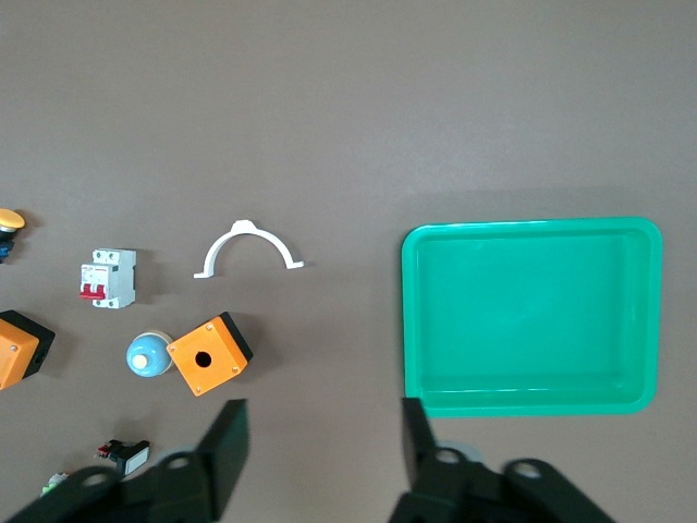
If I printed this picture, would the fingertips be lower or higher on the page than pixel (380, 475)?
higher
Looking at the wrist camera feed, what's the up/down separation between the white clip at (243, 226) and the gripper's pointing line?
62 millimetres up
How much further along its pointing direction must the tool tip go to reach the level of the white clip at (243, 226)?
about 420 millimetres
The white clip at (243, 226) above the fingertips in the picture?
yes
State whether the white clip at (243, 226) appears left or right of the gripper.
left
